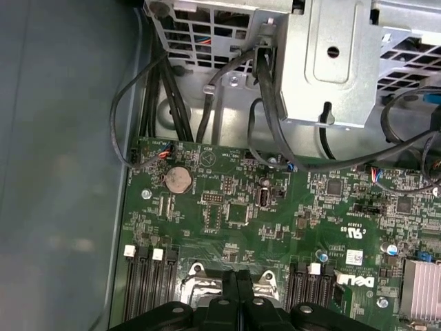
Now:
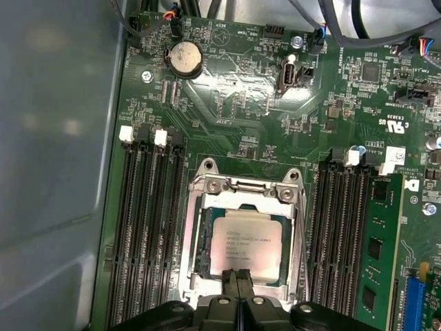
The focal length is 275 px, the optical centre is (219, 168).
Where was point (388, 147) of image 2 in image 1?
[348, 251]
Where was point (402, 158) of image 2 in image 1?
[359, 259]
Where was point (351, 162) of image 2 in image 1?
[313, 272]
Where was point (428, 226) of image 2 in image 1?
[381, 317]
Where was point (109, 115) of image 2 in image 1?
[114, 229]
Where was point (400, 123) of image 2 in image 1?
[358, 229]
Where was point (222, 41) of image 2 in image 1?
[209, 162]
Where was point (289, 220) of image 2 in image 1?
hidden
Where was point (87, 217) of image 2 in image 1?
[98, 319]
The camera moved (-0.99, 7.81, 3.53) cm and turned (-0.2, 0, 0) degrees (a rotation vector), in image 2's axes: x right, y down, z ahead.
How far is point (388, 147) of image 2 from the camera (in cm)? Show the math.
In image 1: (348, 251)
Lens distortion: small
Corrected for the turn = (348, 251) rotated by (0.2, 0, 0) degrees = (348, 250)
Shift in y = 250 − 147 = 103 px
Pixels from centre = 250 − 168 = 82 px
Depth = (focal length × move down − pixels from centre × move ahead) ÷ shift = (275 × 7.81 − 82 × 3.53) ÷ 103 = (2147.75 − 289.46) ÷ 103 = 1858.29 ÷ 103 = 18.0 cm
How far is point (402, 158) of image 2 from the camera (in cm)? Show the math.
In image 1: (359, 259)
Lens distortion: small
Corrected for the turn = (359, 259) rotated by (0.2, 0, 0) degrees = (359, 258)
Shift in y = 258 − 158 = 100 px
Pixels from centre = 258 − 168 = 90 px
Depth = (focal length × move down − pixels from centre × move ahead) ÷ shift = (275 × 7.81 − 90 × 3.53) ÷ 100 = (2147.75 − 317.7) ÷ 100 = 1830.05 ÷ 100 = 18.3 cm
